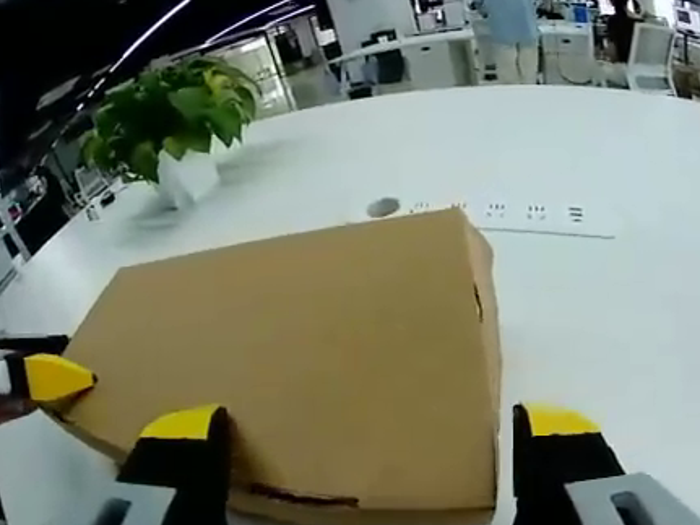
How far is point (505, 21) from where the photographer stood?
1676 mm

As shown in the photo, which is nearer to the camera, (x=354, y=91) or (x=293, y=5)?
(x=354, y=91)

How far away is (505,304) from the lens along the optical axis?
9.22 inches

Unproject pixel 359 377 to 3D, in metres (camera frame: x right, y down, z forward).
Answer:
(0.003, 0.040, 0.113)

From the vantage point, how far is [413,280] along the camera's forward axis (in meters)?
0.142

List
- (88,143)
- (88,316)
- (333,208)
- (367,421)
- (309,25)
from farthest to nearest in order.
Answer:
(309,25)
(88,143)
(333,208)
(88,316)
(367,421)

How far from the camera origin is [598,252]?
9.38 inches

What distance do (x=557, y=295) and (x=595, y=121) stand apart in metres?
0.422

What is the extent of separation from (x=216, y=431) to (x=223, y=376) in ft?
0.124

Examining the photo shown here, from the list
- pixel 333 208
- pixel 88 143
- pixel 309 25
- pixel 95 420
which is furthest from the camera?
pixel 309 25

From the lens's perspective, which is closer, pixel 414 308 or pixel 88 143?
pixel 414 308

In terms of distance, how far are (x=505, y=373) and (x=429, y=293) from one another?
0.107m

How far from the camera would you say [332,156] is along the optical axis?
1.887 ft

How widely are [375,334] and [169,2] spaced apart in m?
5.815

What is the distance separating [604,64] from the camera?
1528 millimetres

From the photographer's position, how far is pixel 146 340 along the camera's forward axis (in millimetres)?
165

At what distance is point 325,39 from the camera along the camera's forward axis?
4611mm

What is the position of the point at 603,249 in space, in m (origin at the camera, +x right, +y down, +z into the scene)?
(0.219, -0.011, 0.239)

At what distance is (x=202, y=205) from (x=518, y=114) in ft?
1.986

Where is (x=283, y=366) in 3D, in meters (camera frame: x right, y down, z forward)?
(-0.026, 0.040, 0.126)

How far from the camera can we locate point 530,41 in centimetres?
168.8

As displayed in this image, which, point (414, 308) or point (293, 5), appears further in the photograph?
point (293, 5)

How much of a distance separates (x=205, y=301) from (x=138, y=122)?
48.7 cm
